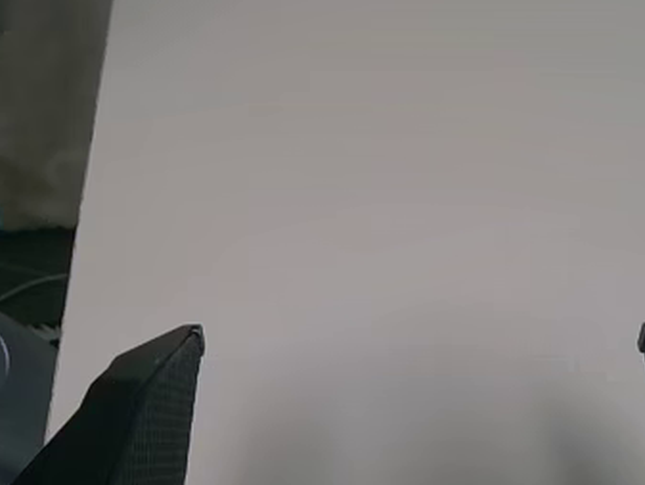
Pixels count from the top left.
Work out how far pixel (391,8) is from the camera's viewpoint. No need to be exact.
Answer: The depth is 37cm.
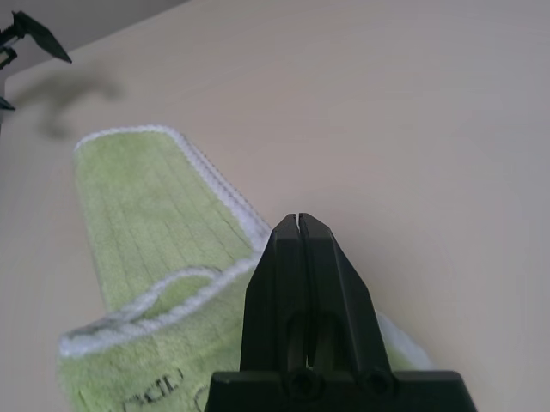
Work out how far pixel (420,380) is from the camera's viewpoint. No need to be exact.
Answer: The depth is 6cm.
